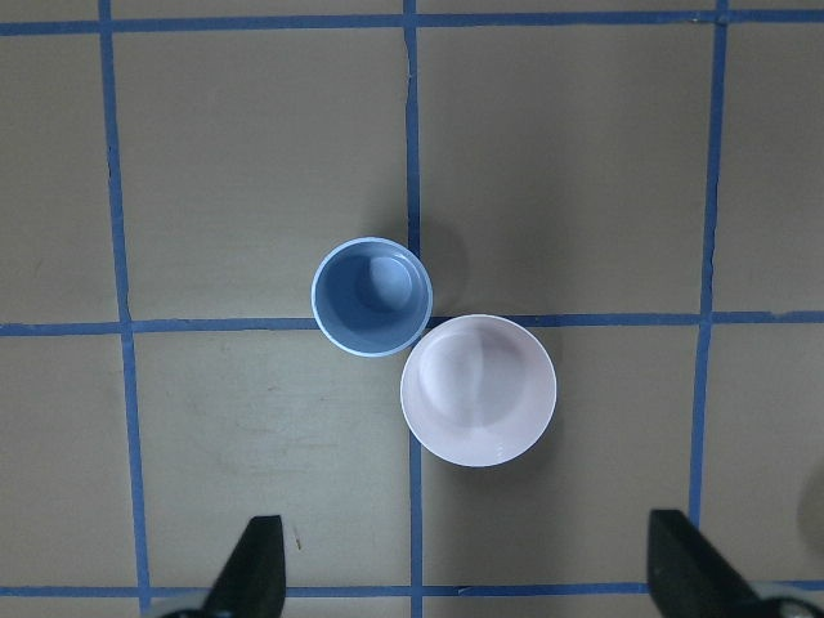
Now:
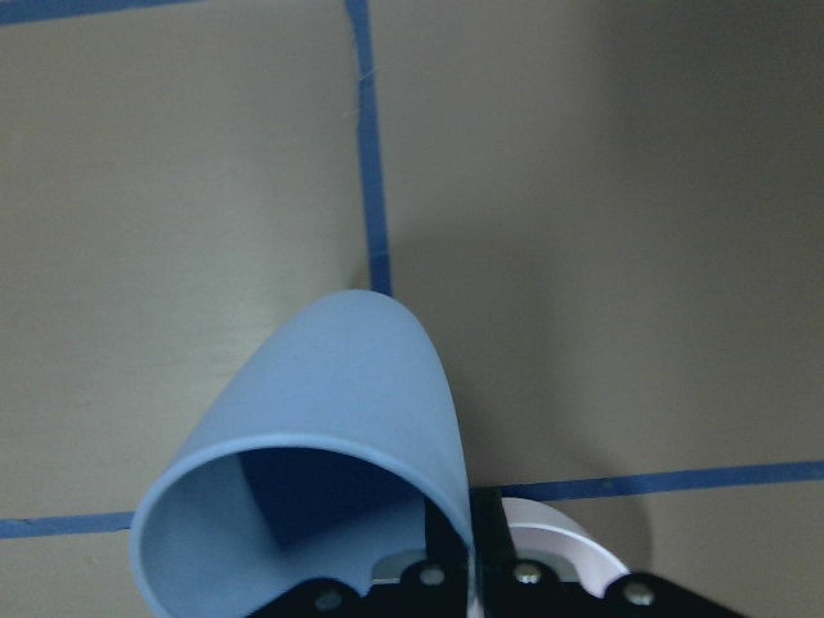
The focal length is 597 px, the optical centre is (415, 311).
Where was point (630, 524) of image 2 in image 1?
[546, 346]
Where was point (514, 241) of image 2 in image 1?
[488, 173]
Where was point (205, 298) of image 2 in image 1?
[309, 193]
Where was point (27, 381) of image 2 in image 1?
[197, 237]
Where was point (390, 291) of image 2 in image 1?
[416, 197]
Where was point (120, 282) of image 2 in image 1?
[261, 181]
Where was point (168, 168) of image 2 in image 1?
[297, 117]
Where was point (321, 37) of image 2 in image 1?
[389, 53]
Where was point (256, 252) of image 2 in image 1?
[342, 169]
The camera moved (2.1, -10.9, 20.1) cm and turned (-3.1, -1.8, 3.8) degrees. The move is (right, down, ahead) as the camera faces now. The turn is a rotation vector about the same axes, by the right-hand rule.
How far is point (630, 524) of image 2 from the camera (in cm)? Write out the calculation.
In image 1: (546, 346)
Lens distortion: small
Corrected for the turn = (546, 346) rotated by (3.1, 1.8, -3.8) degrees = (567, 304)
Shift in y = 304 - 524 = -220 px
Pixels from centre = 304 - 311 = -7 px
Depth = (focal length × move down - pixels from centre × move ahead) / shift = (597 × (-10.9) - (-7) × 20.1) / (-220) = (-6507.3 - (-140.7)) / (-220) = -6366.6 / (-220) = 28.9 cm
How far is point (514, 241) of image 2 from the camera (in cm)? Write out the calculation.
In image 1: (488, 173)
Lens distortion: small
Corrected for the turn = (488, 173) rotated by (3.1, 1.8, -3.8) degrees = (498, 133)
Shift in y = 133 - 241 = -108 px
Pixels from centre = 133 - 311 = -178 px
Depth = (focal length × move down - pixels from centre × move ahead) / shift = (597 × (-10.9) - (-178) × 20.1) / (-108) = (-6507.3 - (-3577.8)) / (-108) = -2929.5 / (-108) = 27.1 cm
